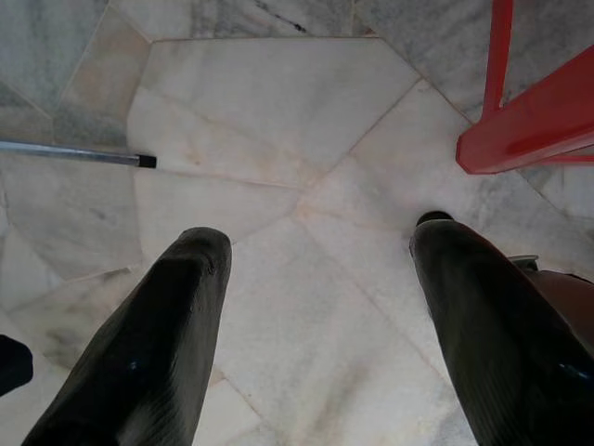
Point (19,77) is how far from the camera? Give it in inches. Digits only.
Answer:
29.5
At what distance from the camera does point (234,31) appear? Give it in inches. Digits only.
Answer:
25.6
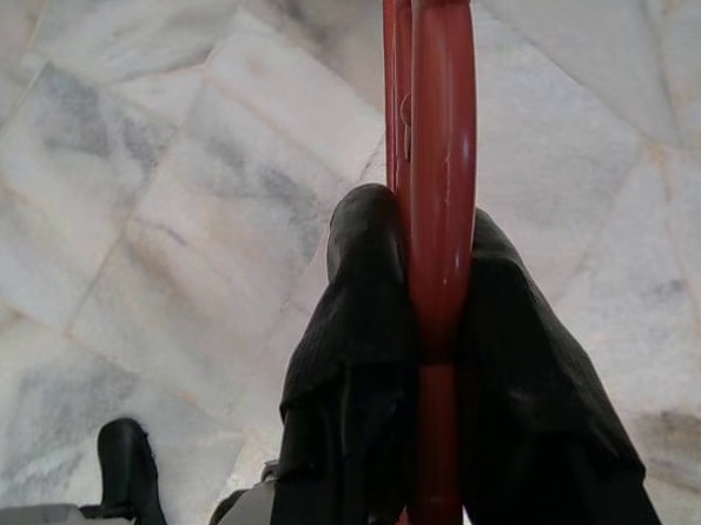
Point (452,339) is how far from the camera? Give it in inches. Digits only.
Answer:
2.5
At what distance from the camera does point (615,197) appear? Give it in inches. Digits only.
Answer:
25.8
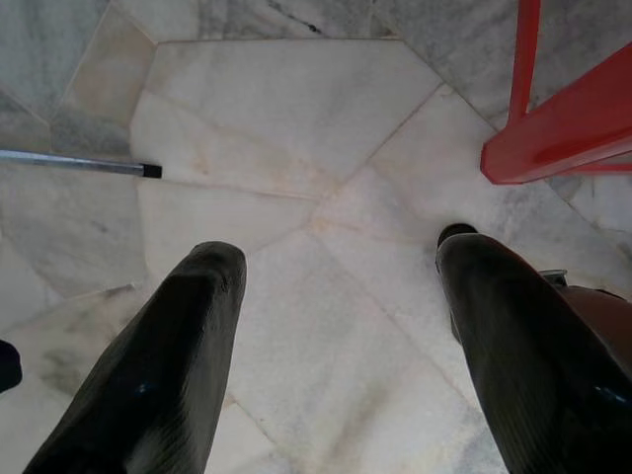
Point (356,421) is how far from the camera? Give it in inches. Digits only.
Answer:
26.7
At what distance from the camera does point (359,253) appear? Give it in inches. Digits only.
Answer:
25.6
